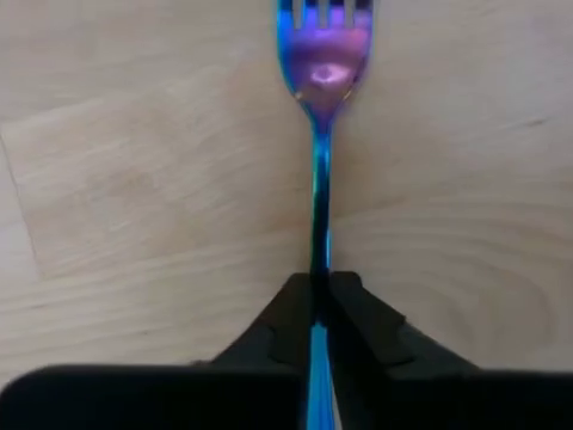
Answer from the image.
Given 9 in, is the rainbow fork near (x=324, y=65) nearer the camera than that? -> yes
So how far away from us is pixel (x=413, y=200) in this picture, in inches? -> 4 in
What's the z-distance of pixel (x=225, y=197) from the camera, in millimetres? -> 100 mm
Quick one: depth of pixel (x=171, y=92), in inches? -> 4 in
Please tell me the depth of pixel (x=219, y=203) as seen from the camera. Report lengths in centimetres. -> 10 cm
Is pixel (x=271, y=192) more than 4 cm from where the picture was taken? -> yes
